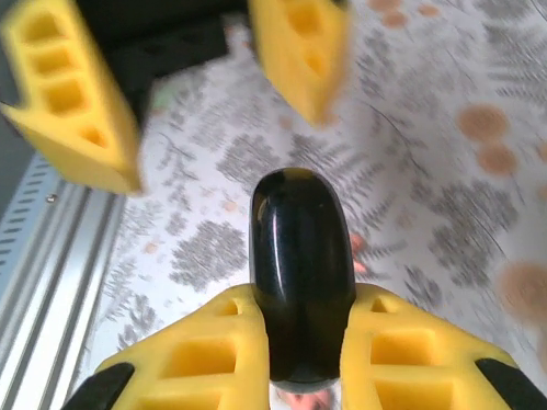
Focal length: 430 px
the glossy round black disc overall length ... 4.4 centimetres
